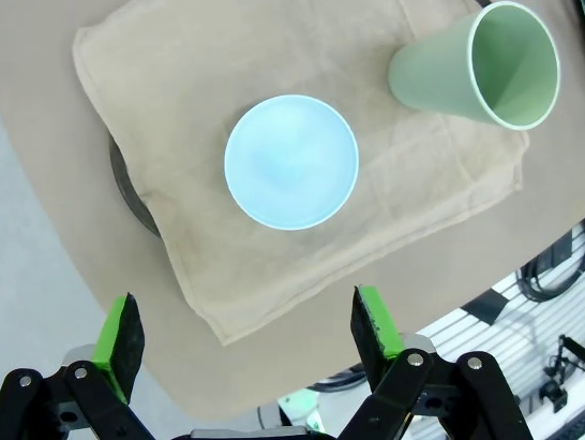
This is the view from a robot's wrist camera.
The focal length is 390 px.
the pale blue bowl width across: 4.9 in
